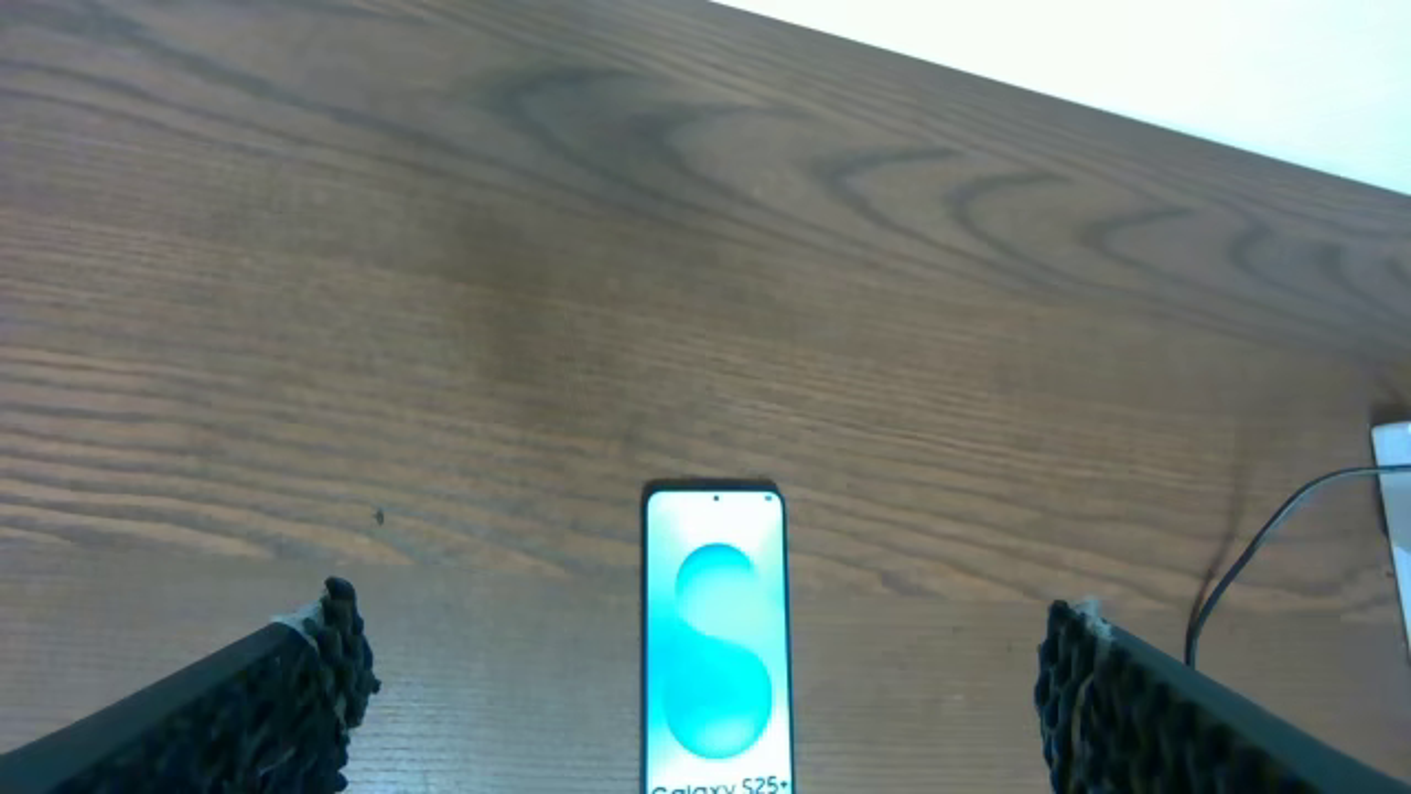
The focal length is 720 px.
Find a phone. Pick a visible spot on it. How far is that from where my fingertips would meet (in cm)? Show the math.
Where the fingertips would meet: at (704, 651), depth ≈ 9.5 cm
Phone: at (717, 662), depth ≈ 35.0 cm
Ahead = object depth − fingertip depth = 35.0 − 9.5 = 25.5 cm
Right of the fingertips ≈ 0.4 cm
Down from the fingertips ≈ 9.6 cm
Straight-line distance = √(ahead² + right² + down²) = √(25.5² + 0.4² + 9.6²) = 27.3 cm
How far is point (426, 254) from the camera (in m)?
0.363
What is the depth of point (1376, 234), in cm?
57.7
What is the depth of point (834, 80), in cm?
45.7
